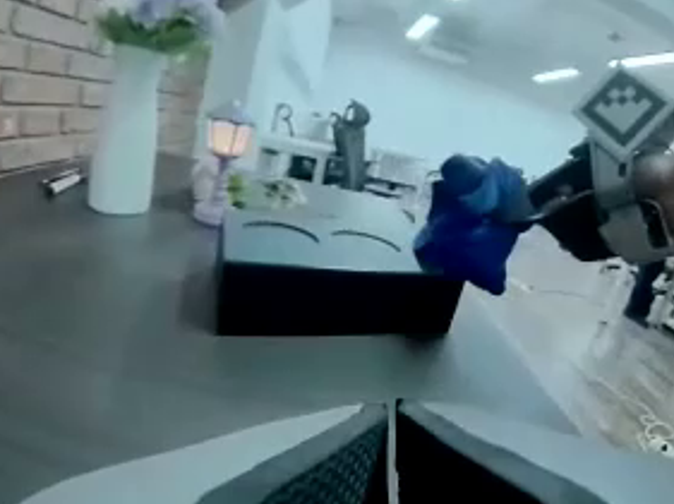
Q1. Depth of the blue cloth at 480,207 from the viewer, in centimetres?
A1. Roughly 32.9 cm.

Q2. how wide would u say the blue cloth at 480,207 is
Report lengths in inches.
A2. Roughly 3.6 in.

